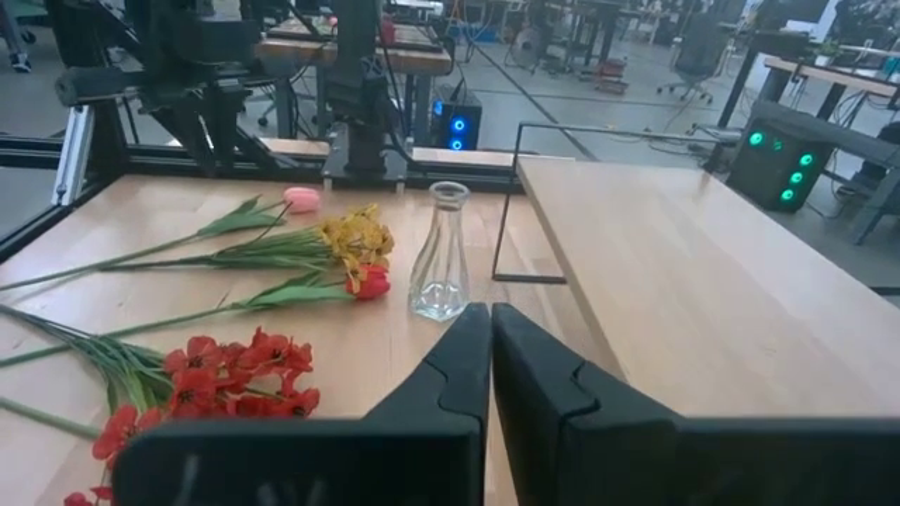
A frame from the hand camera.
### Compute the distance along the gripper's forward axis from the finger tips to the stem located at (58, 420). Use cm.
To be level with the stem located at (58, 420), the gripper must still advance 15.7 centimeters.

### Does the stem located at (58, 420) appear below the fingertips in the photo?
Yes.

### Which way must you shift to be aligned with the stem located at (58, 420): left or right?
To grasp the stem located at (58, 420), the jaws have to slide left.

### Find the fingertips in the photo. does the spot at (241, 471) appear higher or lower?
In the photo, the spot at (241, 471) appears lower than the fingertips.

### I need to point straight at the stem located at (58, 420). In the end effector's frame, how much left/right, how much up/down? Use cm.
The sideways and vertical offset from the gripper's axis to the stem located at (58, 420) is 28.3 centimeters to the left and 16.7 centimeters down.

